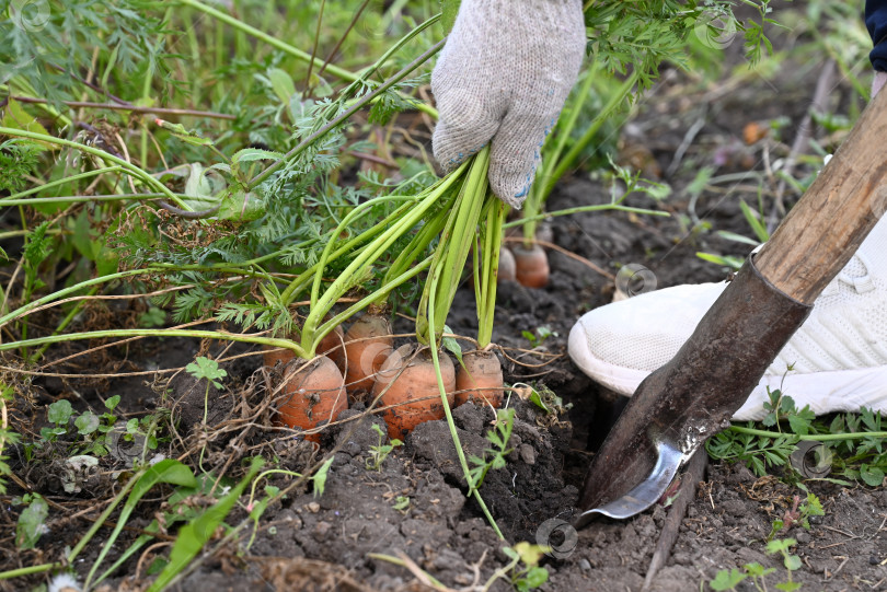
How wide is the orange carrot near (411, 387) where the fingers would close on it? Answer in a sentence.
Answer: The real width of the orange carrot near (411, 387) is roughly 5.0 cm.
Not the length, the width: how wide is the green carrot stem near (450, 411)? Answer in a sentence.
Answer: The real width of the green carrot stem near (450, 411) is roughly 0.4 cm.
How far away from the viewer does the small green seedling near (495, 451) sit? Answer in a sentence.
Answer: The depth of the small green seedling near (495, 451) is 60.6 cm.
